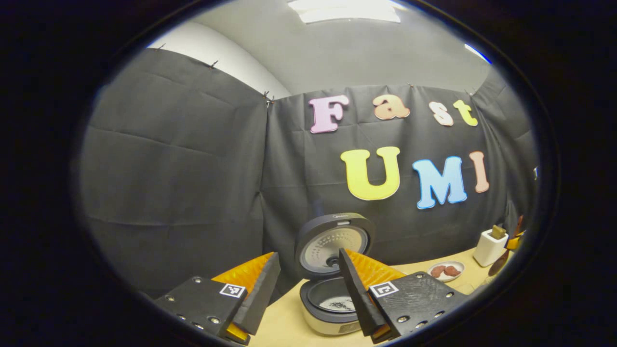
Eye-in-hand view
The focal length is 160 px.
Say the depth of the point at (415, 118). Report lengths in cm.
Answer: 79.8 cm
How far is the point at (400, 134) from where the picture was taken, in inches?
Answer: 32.2 in
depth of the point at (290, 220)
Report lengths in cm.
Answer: 91.6 cm
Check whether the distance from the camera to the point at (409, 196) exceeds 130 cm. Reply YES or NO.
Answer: NO
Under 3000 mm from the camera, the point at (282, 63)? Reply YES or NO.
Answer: YES
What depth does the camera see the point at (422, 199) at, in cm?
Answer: 69.2 cm
